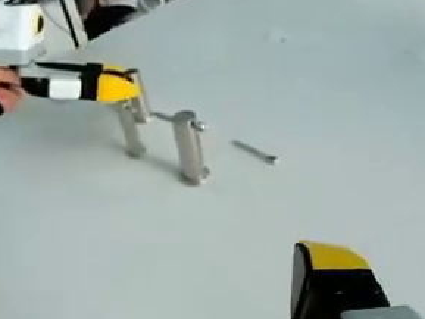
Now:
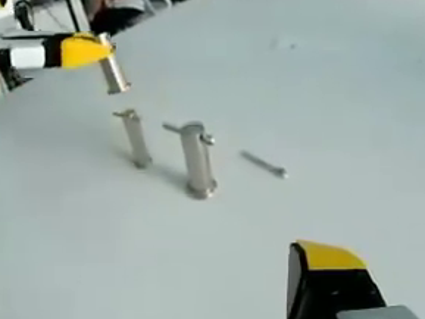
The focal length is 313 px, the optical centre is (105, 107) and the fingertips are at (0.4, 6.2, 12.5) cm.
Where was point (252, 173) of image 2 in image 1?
[244, 160]
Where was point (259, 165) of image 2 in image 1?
[251, 153]
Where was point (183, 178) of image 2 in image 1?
[176, 167]
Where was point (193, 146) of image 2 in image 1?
[185, 134]
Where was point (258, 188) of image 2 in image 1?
[250, 176]
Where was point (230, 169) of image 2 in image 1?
[222, 157]
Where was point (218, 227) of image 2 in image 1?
[211, 216]
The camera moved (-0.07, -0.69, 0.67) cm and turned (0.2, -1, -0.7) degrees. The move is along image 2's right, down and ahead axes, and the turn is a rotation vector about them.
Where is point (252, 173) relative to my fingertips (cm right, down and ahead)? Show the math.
Same point in image 1: (244, 160)
Lens distortion: significant, but it mostly cancels in the depth
Corrected for the turn = (244, 160) rotated by (-0.2, 1, 0.7) degrees = (250, 163)
Shift in y = 163 - 173 = -10 px
Pixels from centre = 163 - 107 = 56 px
Depth = (focal length · move down - pixels from centre · move ahead) / shift = (313 · (-0.69) - 56 · 0.67) / (-10) = (-215.97 - 37.52) / (-10) = -253.49 / (-10) = 25.3 cm
Right of the camera ≈ 13.1 cm
Down from the camera ≈ 5.9 cm
Offset = (right, down, depth) - fingertips = (13.1, 5.9, 25.3) - (0.4, 6.2, 12.5) = (12.7, -0.3, 12.8) cm
Would closing now pinch that exact spot? no
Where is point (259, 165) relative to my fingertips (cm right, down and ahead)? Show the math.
Same point in image 1: (251, 153)
Lens distortion: too large to triangulate
Estimated depth ≈ 25.9 cm
Right of the camera ≈ 14.1 cm
Down from the camera ≈ 5.3 cm
Offset = (right, down, depth) - fingertips = (14.1, 5.3, 25.9) - (0.4, 6.2, 12.5) = (13.7, -0.9, 13.4) cm
Would closing now pinch that exact spot? no
